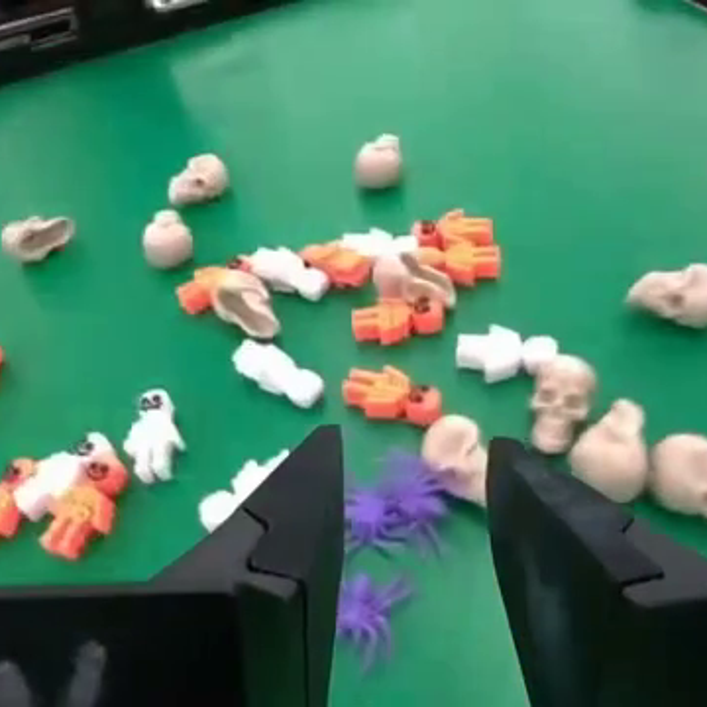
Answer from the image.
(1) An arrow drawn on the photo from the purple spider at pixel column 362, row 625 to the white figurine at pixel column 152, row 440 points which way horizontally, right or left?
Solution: Left
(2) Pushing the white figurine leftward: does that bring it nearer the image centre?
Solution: No
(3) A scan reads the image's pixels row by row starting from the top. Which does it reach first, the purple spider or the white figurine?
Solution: The white figurine
